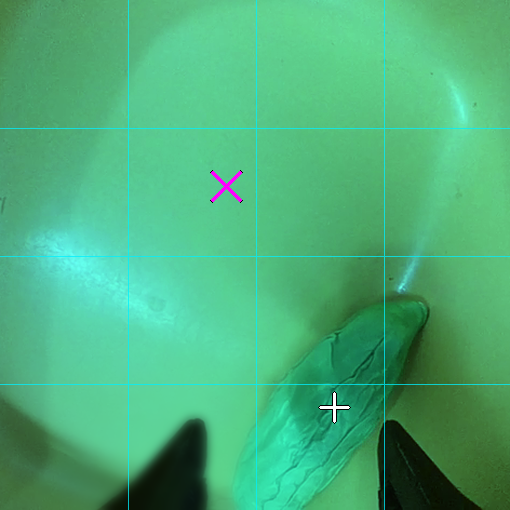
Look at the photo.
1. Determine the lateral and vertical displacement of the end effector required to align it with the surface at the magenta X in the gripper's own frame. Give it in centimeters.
2.3cm left, 5.3cm up
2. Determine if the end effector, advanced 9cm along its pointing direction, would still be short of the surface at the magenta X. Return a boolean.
false
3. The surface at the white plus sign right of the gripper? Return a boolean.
true
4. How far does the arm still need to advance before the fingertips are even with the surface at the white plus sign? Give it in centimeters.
roughly 1.9cm
